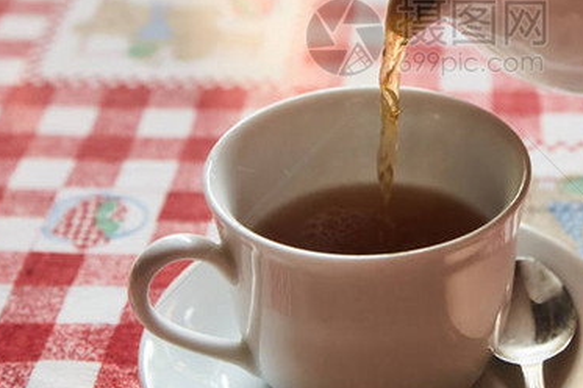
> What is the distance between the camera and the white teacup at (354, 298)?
about 550 mm
